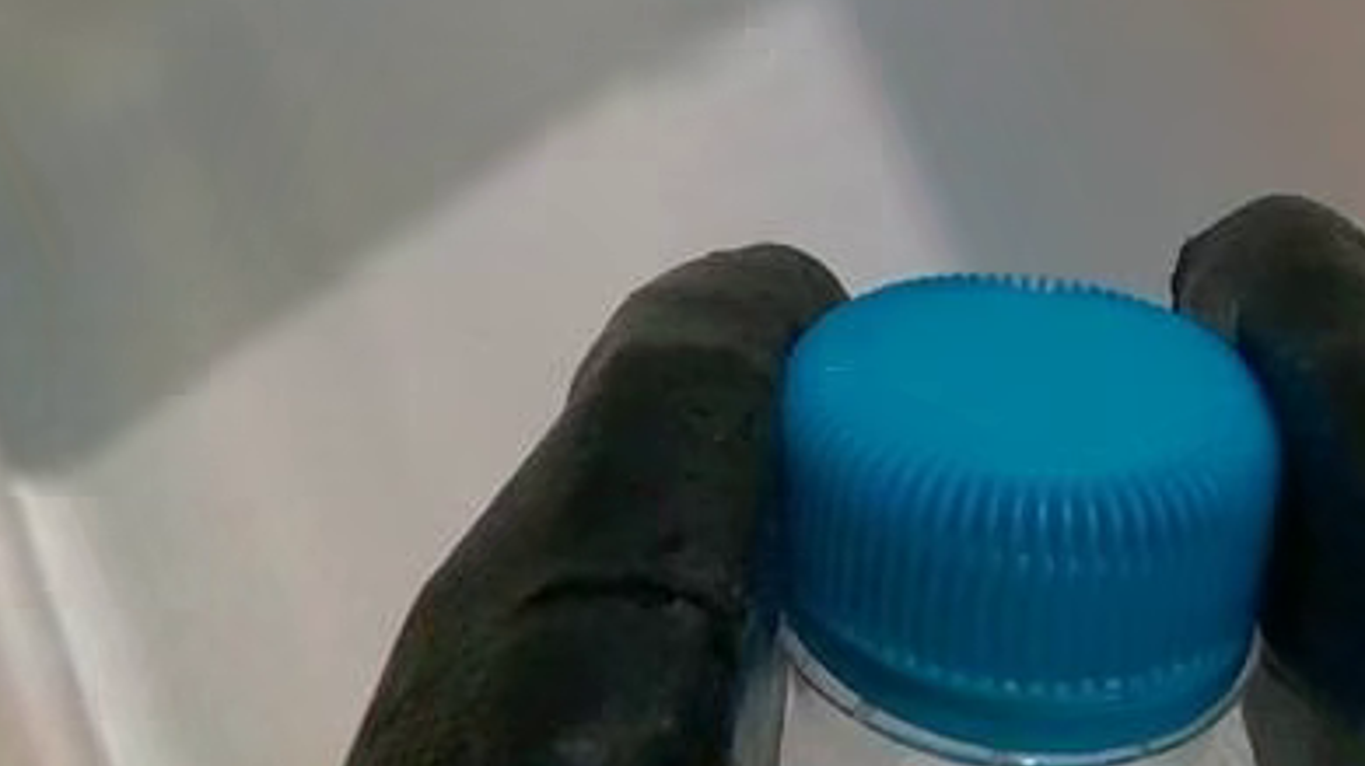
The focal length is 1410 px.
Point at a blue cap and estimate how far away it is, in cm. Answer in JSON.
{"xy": [1034, 463], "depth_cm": 7.1}
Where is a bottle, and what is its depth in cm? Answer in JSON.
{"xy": [1041, 533], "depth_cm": 6.9}
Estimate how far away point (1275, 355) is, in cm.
7.9
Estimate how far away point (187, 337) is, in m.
0.265
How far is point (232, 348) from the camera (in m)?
0.263
